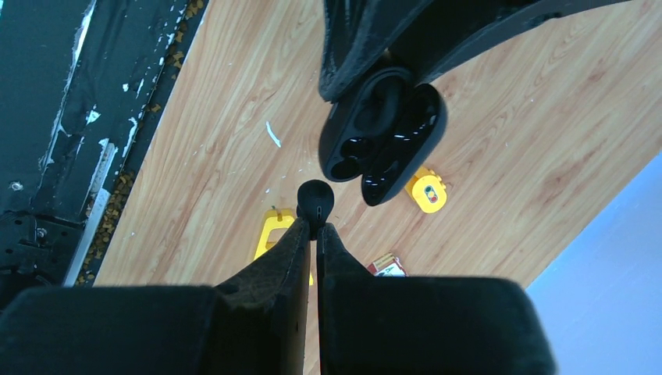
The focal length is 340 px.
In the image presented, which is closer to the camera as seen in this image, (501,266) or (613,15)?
(613,15)

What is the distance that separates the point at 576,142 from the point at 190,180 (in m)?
0.55

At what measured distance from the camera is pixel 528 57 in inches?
16.14

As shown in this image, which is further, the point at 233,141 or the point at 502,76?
the point at 502,76

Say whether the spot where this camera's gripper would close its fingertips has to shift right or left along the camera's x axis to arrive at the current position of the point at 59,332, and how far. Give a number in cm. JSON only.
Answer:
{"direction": "left", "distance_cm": 1.9}

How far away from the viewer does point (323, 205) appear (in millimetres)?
139

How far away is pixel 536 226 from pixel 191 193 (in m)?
0.56

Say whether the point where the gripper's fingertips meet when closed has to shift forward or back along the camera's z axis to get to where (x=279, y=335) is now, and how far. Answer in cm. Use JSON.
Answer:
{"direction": "back", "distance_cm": 9.4}

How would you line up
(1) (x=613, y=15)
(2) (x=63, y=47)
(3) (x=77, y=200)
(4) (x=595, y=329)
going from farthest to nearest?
(4) (x=595, y=329), (1) (x=613, y=15), (3) (x=77, y=200), (2) (x=63, y=47)

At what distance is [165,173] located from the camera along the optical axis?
0.37m

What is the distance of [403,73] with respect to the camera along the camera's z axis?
129 millimetres

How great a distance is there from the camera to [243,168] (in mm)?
386

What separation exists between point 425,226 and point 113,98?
42.6 centimetres

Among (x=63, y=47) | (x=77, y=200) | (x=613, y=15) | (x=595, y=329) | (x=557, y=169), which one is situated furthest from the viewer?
(x=595, y=329)

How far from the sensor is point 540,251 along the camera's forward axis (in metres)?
0.61

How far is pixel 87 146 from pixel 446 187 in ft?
1.43

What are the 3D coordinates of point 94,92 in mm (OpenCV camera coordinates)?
(-218, -87, 311)

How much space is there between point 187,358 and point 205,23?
0.34 meters

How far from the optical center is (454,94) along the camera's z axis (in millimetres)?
409

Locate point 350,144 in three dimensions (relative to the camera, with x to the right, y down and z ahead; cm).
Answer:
(1.0, -1.8, 14.9)

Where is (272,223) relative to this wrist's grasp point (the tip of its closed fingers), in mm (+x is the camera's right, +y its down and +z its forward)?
(-62, 29, 264)

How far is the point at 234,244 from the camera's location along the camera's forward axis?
43.3 cm

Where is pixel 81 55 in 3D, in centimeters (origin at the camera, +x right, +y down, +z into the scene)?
(-21.8, -11.5, 29.4)

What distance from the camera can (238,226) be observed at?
1.384 ft

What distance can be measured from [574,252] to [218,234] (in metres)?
0.64

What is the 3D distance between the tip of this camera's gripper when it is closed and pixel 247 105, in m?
0.24

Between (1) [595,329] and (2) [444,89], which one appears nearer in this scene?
(2) [444,89]
